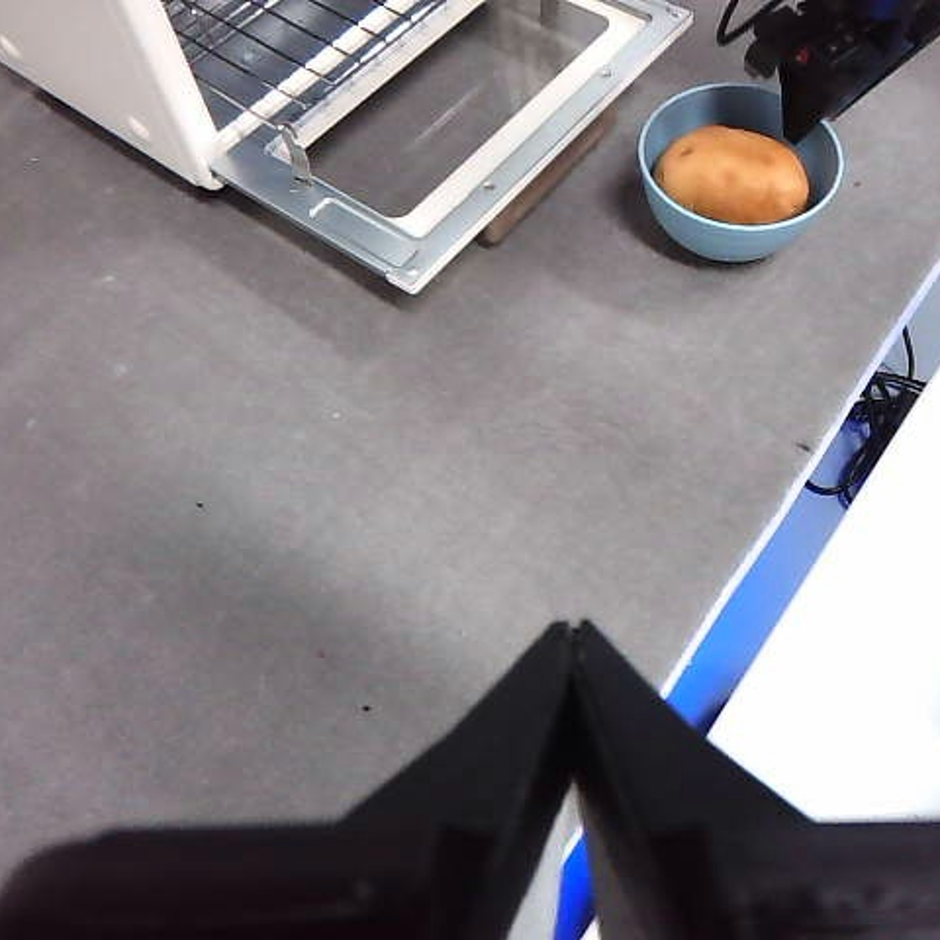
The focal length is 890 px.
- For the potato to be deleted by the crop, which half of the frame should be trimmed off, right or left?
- right
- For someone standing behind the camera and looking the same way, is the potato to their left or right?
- right
